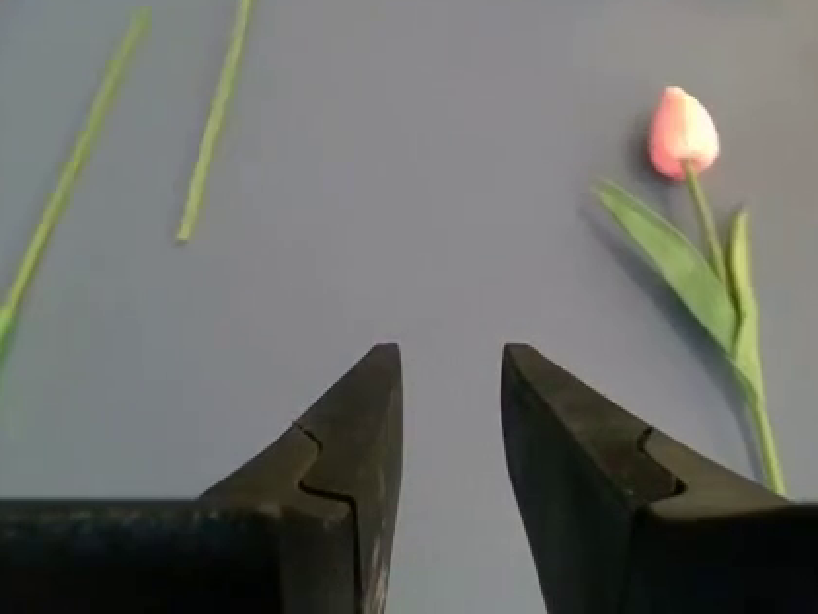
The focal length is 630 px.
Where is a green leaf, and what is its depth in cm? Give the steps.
Location: (669, 250)
Edges: (617, 186), (735, 331)
Span in the image = √((735 − 617)² + (331 − 186)²) = 187 px
Real span ≈ 7.9 cm
Depth = focal length × real span / span in the image = 630 × 7.9 / 187 = 26.6 cm
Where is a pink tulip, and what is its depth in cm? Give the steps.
Location: (682, 129)
Edges: (671, 178), (697, 102)
Span in the image = √((697 − 671)² + (178 − 102)²) = 80 px
Real span ≈ 3.8 cm
Depth = focal length × real span / span in the image = 630 × 3.8 / 80 = 29.9 cm
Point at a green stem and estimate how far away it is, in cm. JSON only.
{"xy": [226, 78], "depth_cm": 31.8}
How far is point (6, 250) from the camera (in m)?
0.27
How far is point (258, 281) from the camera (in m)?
0.27
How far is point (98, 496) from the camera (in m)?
0.22
